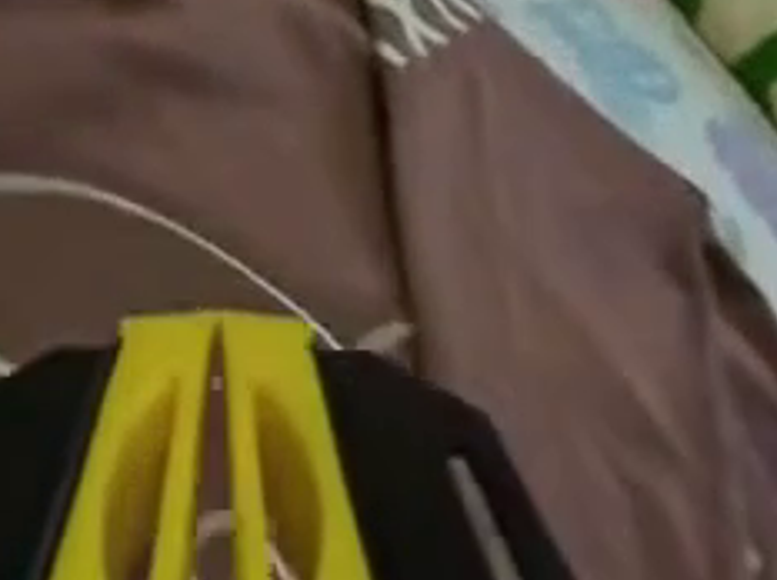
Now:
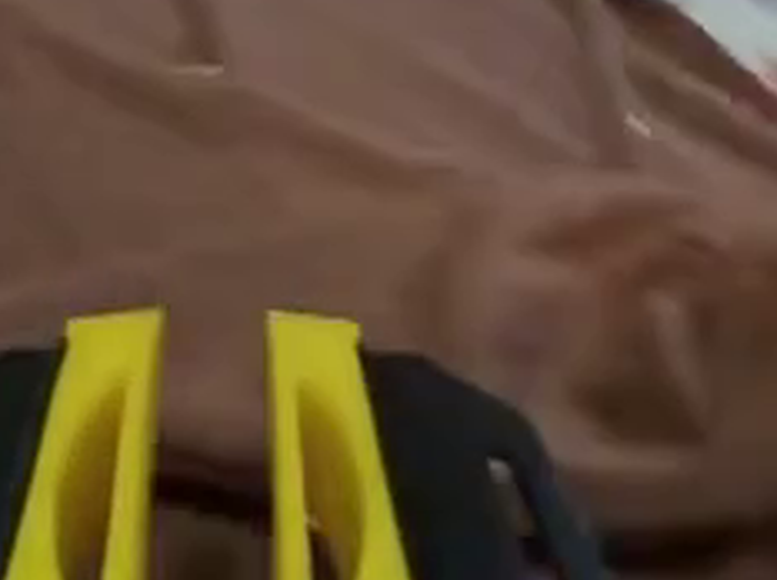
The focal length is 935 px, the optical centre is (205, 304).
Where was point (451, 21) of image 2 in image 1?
[597, 274]
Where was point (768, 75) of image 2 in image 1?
out of view
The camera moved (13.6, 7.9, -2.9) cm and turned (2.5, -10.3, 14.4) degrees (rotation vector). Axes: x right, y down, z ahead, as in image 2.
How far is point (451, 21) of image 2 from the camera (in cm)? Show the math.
Same point in image 1: (597, 274)
Lens distortion: too large to triangulate
Depth ≈ 41.1 cm
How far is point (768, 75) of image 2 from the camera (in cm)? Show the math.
Same point in image 1: out of view, so can't triangulate
Depth ≈ 47.9 cm
